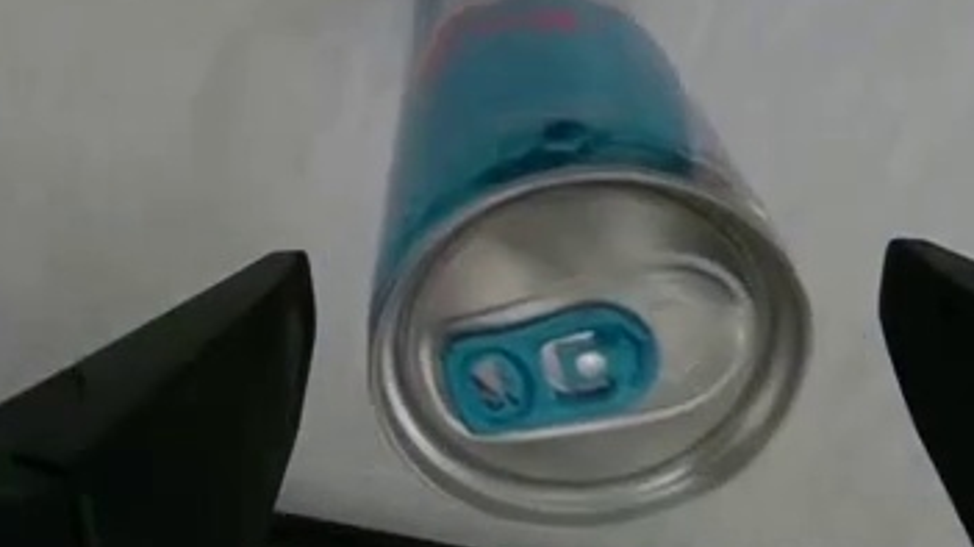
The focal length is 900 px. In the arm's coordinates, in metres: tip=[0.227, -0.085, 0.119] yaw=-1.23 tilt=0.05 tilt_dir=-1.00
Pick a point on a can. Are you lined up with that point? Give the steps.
Can: pixel (592, 306)
Spot straight below the gripper: (588, 303)
Gap right in the image: about 0.000 m
Gap up in the image: about 0.002 m
Image right, in the arm's axes = (cos(yaw), sin(yaw)) = (cos(-1.23), sin(-1.23)) = (0.334, -0.942)
Image up, in the arm's axes = (-sin(yaw), cos(yaw)) = (0.942, 0.334)
Move = gap right * image right + gap up * image up = 0.000 * (0.334, -0.942) + 0.002 * (0.942, 0.334) = (0.002, 0.001) m
New position = tip + move = (0.227, -0.085) + (0.002, 0.001) = (0.229, -0.084) m
Length of the move = sqrt(0.002^2 + 0.001^2) = 0.002 m
Lined up (within 0.02 m)? 0.002 < 0.02, so yes
